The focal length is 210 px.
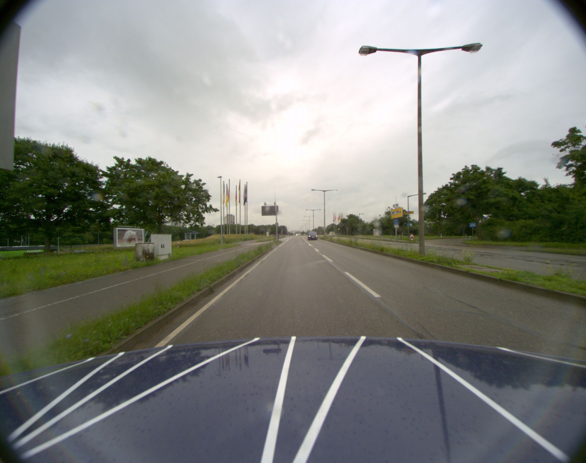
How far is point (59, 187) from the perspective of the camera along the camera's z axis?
22286mm

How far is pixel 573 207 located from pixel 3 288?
36.8 metres

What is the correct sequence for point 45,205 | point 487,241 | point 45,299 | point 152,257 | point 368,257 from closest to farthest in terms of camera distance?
point 45,299
point 152,257
point 368,257
point 45,205
point 487,241

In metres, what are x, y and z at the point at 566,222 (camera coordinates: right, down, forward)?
(26.02, -1.10, 19.63)

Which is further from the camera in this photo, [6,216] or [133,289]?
[6,216]

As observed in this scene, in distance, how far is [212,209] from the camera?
107 ft

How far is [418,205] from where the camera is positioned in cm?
963

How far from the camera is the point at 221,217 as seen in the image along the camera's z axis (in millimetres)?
25075

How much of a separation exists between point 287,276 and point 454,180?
3531cm

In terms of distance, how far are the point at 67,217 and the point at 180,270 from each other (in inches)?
1124

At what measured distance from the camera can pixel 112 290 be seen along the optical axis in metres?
5.79

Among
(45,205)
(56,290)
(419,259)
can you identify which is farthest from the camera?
(45,205)

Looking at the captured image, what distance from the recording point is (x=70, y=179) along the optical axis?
23.4m

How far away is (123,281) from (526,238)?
37888 millimetres

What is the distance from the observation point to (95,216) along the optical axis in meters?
26.1

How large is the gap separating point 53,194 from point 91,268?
22365 mm

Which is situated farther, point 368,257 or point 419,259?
point 368,257

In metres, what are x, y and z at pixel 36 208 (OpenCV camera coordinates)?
(-26.54, -2.56, 21.15)

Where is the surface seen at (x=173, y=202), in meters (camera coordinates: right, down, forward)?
(-15.90, -4.14, 27.01)

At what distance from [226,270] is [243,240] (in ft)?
133

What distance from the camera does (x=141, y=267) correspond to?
887 cm

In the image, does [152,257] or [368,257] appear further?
[368,257]

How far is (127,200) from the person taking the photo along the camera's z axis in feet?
79.1
